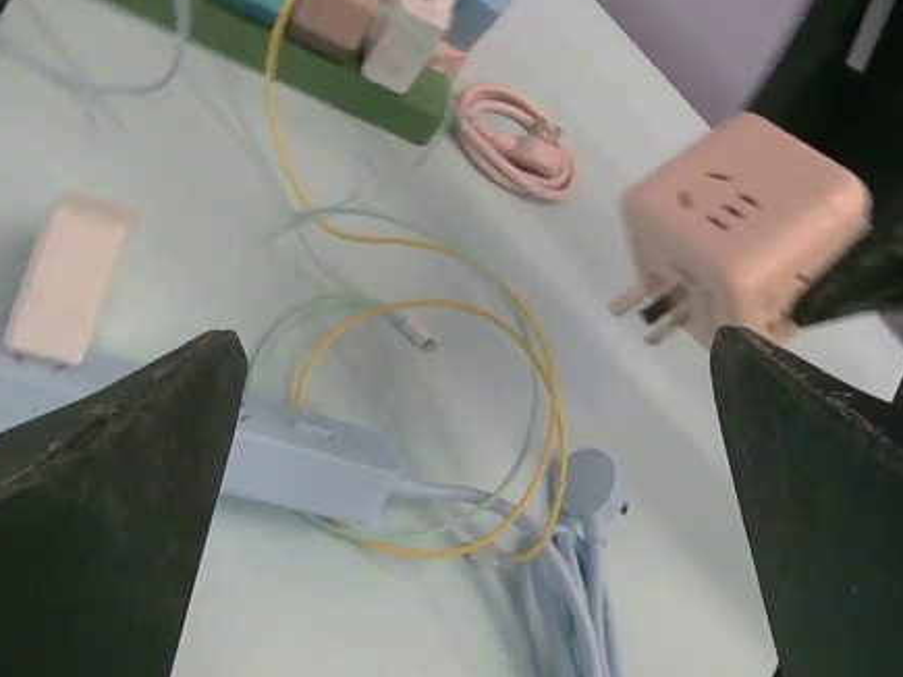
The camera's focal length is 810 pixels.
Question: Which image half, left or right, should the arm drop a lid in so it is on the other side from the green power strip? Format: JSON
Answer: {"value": "right"}

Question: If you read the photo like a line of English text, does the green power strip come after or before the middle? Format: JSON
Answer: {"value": "before"}

